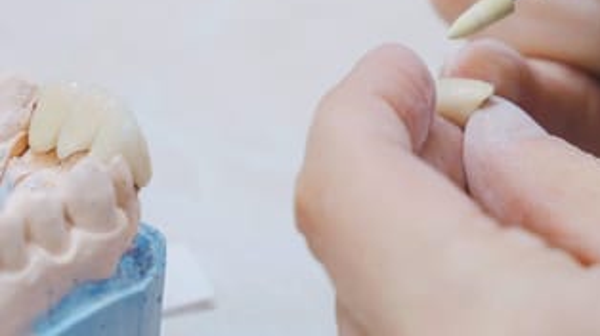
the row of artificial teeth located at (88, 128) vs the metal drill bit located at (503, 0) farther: the metal drill bit
